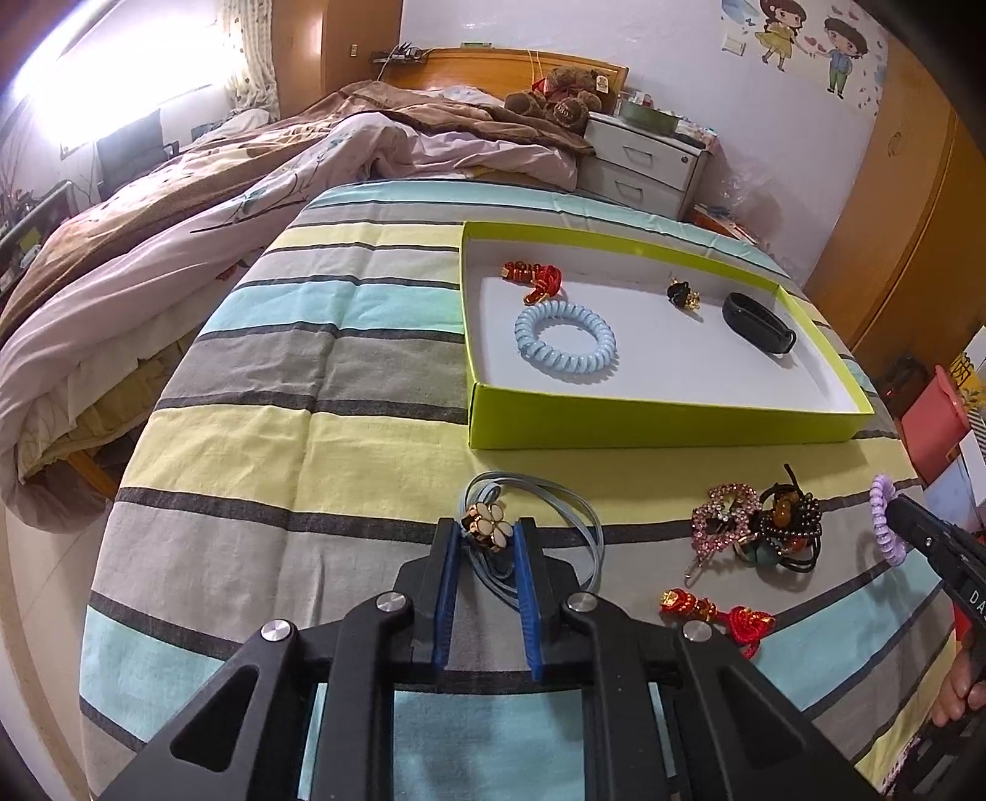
[request] What's the camera depth reading for the flower charm located at column 484, row 524? Spell it out.
[reply] Twelve centimetres.
